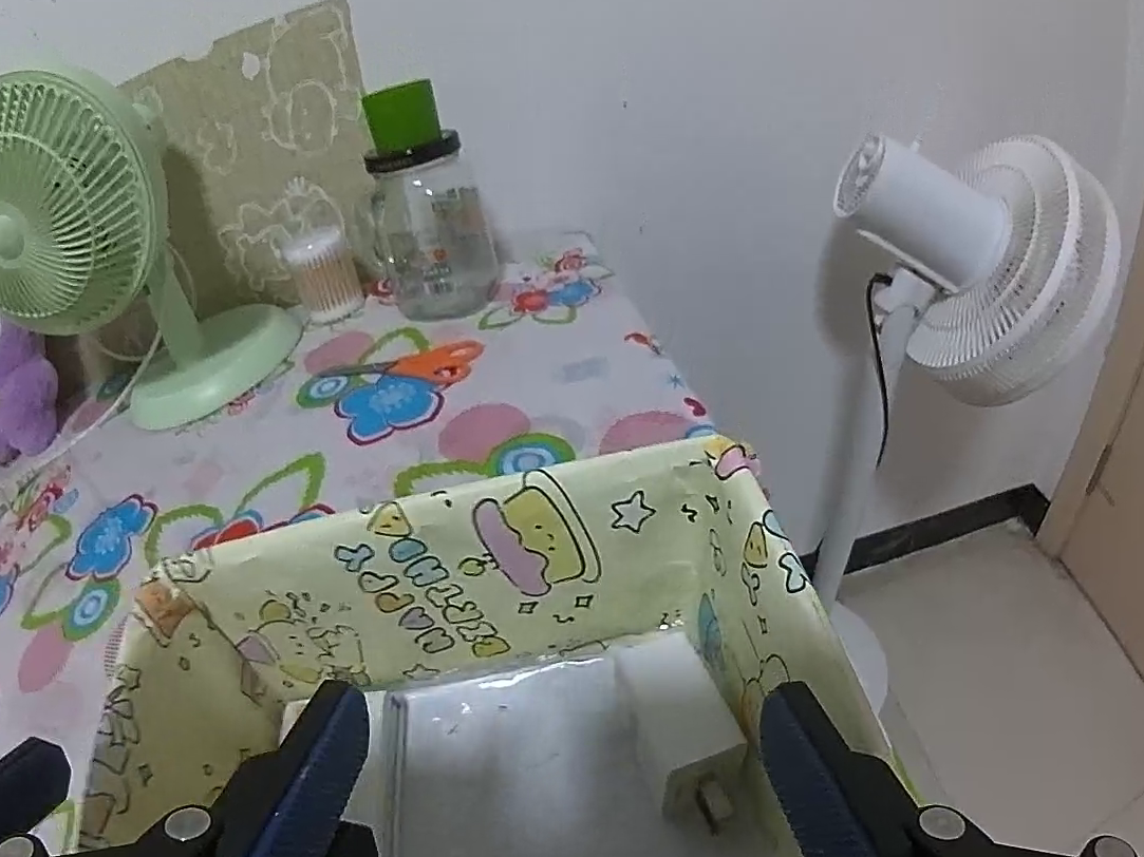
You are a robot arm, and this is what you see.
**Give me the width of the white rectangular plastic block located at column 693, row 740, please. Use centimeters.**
About 2.8 centimeters, judging by the image.

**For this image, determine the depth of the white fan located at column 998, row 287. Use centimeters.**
45.3 centimeters, roughly.

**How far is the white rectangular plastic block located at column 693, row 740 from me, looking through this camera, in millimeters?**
181 millimeters, roughly.

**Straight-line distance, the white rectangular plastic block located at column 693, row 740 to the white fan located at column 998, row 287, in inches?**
They're about 20.4 inches apart.

